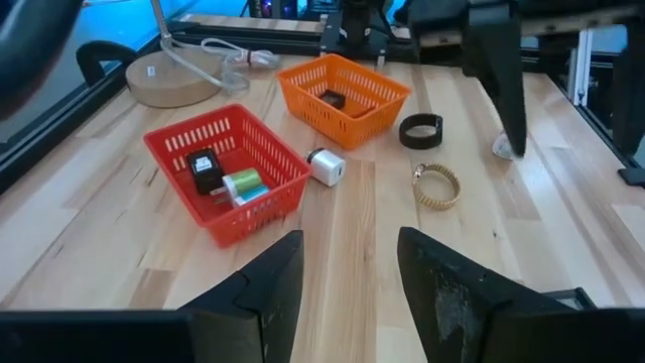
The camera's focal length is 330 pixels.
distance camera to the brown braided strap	34.8 cm
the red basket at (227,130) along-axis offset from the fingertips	29.1 cm
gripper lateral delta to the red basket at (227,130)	12.8 cm to the left
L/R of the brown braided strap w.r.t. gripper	Right
